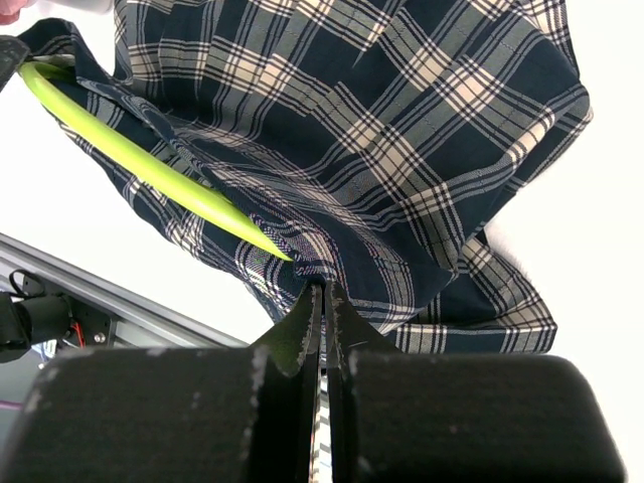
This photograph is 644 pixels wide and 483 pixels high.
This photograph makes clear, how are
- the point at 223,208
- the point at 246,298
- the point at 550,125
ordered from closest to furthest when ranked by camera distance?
1. the point at 223,208
2. the point at 550,125
3. the point at 246,298

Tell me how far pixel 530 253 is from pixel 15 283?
27.27 inches

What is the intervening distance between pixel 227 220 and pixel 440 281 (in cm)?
15.1

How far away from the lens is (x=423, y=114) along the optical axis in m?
0.286

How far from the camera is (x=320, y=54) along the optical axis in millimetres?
302

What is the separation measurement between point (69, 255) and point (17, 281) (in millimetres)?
111

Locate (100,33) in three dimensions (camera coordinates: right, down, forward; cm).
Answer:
(-29.0, -26.4, 48.6)

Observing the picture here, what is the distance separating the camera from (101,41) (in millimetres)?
488

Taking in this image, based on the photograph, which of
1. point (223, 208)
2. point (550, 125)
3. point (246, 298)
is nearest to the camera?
point (223, 208)

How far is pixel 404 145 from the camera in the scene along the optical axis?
294mm

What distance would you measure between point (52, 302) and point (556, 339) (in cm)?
59.6

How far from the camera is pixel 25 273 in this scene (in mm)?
570

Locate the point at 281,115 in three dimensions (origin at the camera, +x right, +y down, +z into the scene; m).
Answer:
(-0.040, -0.104, 0.319)

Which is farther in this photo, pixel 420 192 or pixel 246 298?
pixel 246 298

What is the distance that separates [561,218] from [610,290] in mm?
69

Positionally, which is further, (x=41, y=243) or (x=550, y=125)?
(x=41, y=243)

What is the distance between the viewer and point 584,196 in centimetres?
32.3

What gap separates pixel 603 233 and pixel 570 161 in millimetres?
65

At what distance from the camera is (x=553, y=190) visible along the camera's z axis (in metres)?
0.331

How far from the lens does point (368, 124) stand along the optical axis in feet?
1.007

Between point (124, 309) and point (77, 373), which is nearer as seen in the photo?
point (77, 373)

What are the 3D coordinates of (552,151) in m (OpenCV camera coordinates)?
(0.154, -0.064, 0.271)

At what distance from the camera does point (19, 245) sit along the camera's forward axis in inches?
23.82
